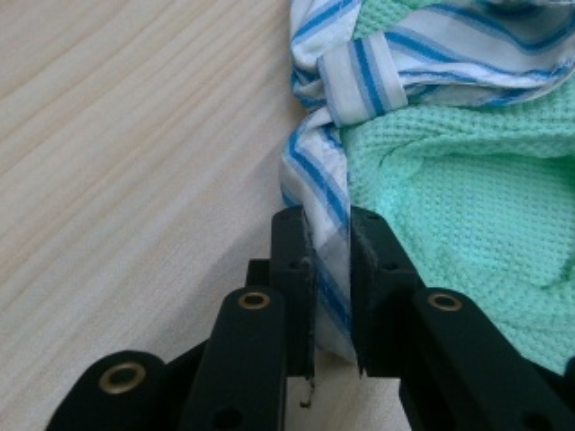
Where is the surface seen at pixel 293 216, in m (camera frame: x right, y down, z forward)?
(0.002, 0.000, 0.094)

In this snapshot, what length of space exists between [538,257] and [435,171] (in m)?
0.044

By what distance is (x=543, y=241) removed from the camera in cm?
11.3

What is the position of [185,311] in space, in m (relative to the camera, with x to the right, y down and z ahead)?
(-0.029, 0.027, 0.111)

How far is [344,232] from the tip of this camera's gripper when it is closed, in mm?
22

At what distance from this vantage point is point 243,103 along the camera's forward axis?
5.35 inches

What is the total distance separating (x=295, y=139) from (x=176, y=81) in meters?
0.062

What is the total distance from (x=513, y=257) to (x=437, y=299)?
6.3 cm

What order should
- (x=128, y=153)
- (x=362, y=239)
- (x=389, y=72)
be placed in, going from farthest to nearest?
(x=128, y=153) > (x=389, y=72) > (x=362, y=239)

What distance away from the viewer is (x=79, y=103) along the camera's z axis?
5.32 inches

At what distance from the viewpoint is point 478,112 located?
10.9cm

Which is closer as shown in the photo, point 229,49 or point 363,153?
point 363,153

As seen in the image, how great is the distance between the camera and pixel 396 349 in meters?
0.074

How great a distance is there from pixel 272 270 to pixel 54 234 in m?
0.081

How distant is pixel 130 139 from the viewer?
130 millimetres

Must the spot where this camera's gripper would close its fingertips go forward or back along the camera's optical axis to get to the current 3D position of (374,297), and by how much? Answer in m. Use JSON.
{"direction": "back", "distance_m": 0.039}

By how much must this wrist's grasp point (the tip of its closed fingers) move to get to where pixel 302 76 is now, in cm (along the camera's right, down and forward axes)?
(-0.6, -4.9, 0.2)

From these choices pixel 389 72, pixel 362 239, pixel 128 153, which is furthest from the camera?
pixel 128 153

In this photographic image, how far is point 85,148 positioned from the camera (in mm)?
129

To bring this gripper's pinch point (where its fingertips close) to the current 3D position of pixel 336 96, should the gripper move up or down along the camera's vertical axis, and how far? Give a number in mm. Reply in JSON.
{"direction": "up", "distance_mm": 38}

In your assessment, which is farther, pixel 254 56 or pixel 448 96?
pixel 254 56

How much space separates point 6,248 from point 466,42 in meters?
0.151

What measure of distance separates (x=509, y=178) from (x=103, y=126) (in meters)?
0.136

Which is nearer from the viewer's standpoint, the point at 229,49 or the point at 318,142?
the point at 318,142

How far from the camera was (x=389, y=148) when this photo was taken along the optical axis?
0.101 meters

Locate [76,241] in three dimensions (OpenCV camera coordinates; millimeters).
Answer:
(-64, 8, 118)

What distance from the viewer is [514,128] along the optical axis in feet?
0.355
